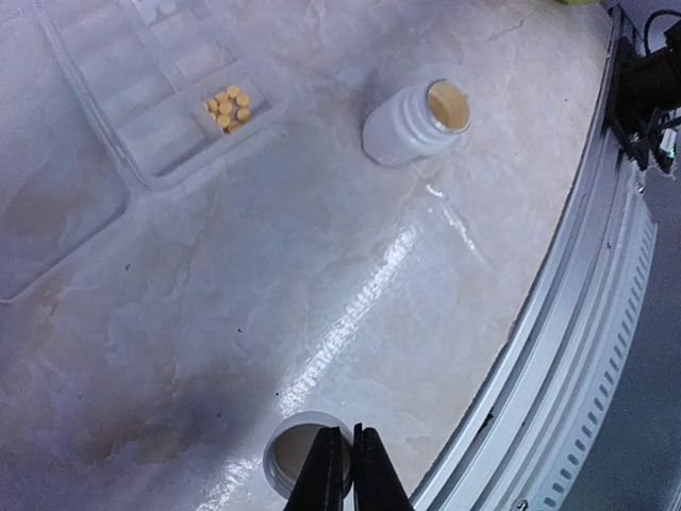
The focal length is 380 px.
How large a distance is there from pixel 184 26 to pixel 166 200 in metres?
0.084

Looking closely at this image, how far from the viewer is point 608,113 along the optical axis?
10.09 inches

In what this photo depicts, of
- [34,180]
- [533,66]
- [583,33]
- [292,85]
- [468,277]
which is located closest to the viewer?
[34,180]

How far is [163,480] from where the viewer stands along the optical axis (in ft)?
0.383

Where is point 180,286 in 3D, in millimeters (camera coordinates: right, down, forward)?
(-59, 11, 130)

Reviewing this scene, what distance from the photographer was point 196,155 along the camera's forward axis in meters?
0.136

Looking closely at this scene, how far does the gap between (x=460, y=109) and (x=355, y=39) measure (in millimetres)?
80

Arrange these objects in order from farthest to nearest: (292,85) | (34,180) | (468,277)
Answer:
(468,277) → (292,85) → (34,180)

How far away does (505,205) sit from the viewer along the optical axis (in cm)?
19.3

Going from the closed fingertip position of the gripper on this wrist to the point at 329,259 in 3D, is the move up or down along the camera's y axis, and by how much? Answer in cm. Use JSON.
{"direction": "up", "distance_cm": 5.0}

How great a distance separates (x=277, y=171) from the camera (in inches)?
5.82

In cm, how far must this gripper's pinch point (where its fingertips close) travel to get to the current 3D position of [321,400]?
5.1

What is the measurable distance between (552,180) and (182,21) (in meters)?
0.229

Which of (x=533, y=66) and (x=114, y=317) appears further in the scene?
(x=533, y=66)

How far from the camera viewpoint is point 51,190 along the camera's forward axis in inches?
4.46

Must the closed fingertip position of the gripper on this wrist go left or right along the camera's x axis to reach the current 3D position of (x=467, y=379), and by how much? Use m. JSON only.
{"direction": "right", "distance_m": 0.061}

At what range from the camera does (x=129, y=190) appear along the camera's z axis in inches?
4.94

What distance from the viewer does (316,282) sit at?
149mm

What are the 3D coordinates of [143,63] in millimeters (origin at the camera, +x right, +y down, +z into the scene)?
(-85, -82, 130)

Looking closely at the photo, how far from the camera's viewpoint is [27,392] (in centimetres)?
10.1

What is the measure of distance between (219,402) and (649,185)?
0.393 m

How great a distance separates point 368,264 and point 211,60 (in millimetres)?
113

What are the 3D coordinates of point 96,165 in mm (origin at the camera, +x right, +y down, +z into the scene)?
(-95, -35, 121)

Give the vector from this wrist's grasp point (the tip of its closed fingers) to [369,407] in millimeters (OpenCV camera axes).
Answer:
(11, 13, 57)

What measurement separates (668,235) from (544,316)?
0.243 metres

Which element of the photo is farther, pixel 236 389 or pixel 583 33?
pixel 583 33
